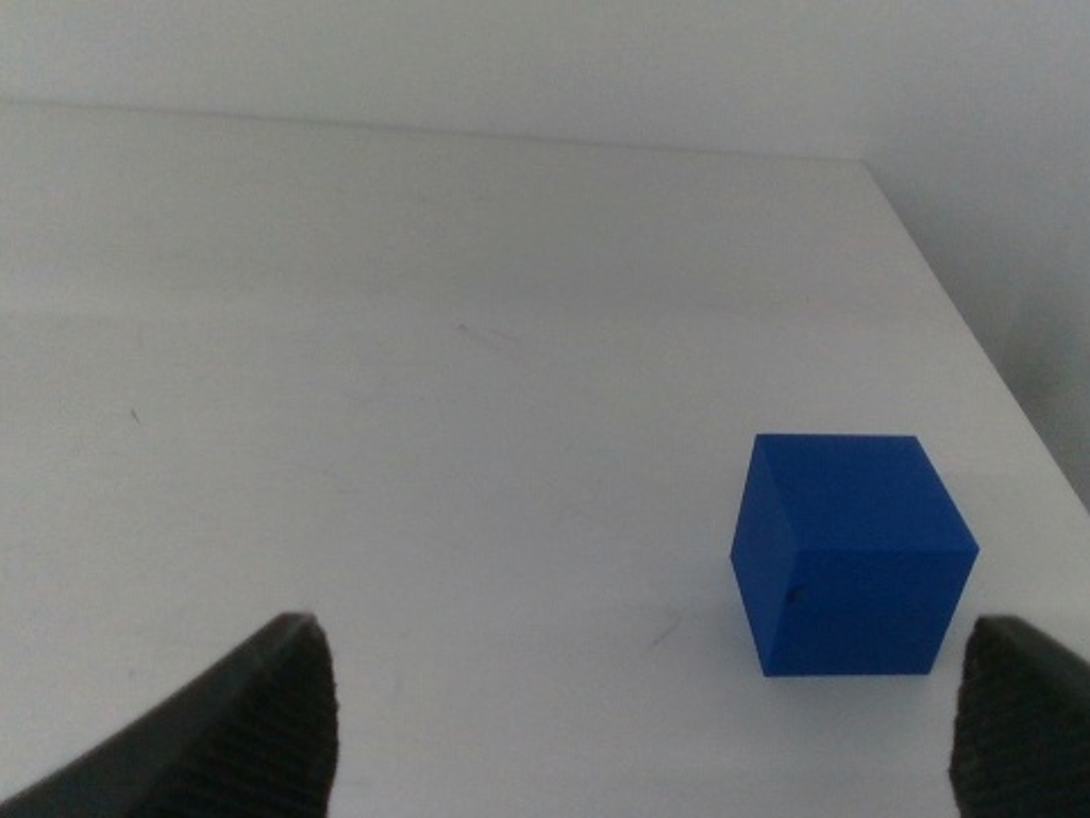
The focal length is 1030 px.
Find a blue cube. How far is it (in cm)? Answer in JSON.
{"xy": [852, 557], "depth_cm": 27.2}
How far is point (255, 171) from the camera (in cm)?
54.5
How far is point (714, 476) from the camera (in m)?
0.376
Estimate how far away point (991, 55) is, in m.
0.605
